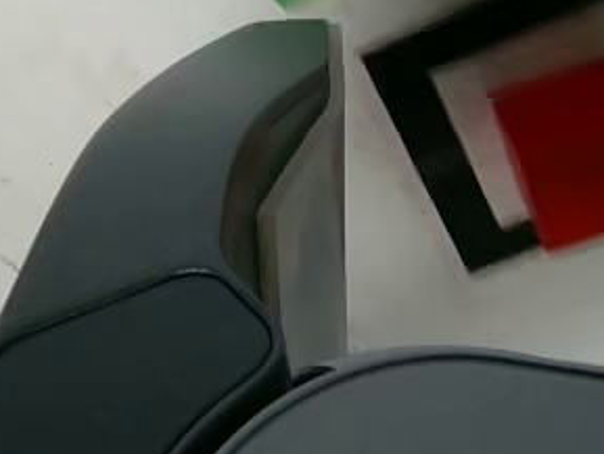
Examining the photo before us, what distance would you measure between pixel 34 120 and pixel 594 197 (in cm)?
17.5

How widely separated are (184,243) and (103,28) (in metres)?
0.18

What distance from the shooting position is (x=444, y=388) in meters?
0.06

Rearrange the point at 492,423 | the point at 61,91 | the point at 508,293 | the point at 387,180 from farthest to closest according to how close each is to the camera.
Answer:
1. the point at 508,293
2. the point at 387,180
3. the point at 61,91
4. the point at 492,423

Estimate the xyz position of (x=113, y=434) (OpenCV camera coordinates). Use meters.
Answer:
(-0.015, 0.016, 0.066)

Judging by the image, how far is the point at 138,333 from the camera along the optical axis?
73 millimetres

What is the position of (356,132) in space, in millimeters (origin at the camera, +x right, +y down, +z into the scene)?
(18, -31, 268)

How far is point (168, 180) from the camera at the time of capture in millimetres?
86

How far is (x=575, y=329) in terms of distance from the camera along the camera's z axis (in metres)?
0.33

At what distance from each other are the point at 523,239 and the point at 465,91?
69 mm

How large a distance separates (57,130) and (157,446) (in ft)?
0.70

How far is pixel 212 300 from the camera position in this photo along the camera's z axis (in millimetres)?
74

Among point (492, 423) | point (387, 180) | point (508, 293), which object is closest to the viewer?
point (492, 423)

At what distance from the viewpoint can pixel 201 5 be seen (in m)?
0.24

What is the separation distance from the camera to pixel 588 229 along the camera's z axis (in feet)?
0.81

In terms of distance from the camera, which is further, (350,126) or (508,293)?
(508,293)

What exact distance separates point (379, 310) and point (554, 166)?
0.11 metres

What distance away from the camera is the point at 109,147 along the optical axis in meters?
0.09

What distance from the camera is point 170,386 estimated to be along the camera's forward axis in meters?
0.07

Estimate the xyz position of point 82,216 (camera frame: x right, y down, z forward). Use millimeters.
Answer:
(-22, -1, 84)

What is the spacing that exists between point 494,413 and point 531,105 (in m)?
0.21

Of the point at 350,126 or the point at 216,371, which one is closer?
the point at 216,371

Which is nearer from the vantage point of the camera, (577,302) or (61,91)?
(61,91)
